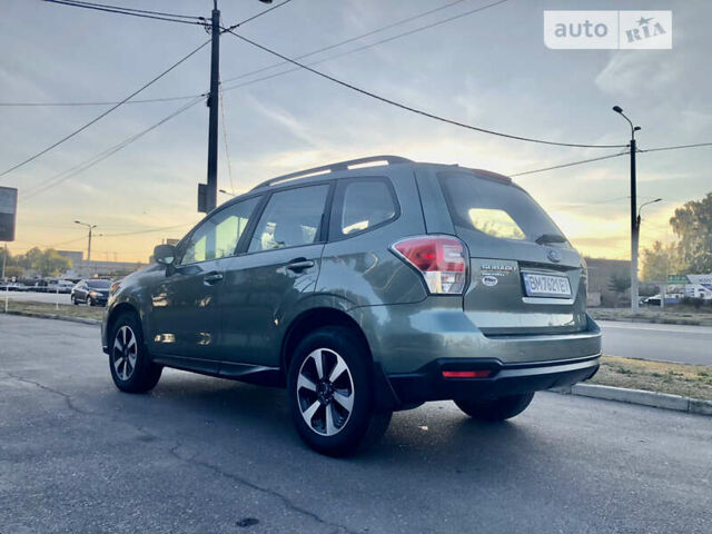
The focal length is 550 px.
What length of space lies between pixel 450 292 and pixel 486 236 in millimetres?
472

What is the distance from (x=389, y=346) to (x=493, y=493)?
3.07 feet

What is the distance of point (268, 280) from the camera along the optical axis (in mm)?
3969

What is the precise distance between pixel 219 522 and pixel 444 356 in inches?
53.4

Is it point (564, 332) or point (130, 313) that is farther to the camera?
point (130, 313)

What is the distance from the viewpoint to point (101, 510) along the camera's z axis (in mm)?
2584

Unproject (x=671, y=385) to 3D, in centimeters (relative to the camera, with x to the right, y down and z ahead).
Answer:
(340, 128, 596)

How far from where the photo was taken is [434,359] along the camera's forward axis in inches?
116

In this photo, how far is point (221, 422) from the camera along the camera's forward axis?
4.34m

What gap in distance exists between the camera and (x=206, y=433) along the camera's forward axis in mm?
3986

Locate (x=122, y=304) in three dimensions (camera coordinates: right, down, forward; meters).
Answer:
(-2.37, 0.38, 5.62)

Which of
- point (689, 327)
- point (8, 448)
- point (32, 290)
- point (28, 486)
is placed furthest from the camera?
point (32, 290)

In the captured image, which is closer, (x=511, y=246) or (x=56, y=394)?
(x=511, y=246)

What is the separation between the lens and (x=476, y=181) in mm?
3680

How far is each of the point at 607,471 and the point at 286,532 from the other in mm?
2062

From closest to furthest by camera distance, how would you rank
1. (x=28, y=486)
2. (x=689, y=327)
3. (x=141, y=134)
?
(x=28, y=486) < (x=689, y=327) < (x=141, y=134)

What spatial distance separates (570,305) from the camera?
3.68 meters

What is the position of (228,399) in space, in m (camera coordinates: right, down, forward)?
(-1.21, 1.26, 5.23)

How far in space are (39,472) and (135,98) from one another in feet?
60.0

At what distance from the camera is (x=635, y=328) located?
658 inches

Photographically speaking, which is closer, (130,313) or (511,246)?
(511,246)

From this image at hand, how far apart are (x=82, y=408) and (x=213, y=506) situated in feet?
8.53

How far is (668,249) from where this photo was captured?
79.2 m
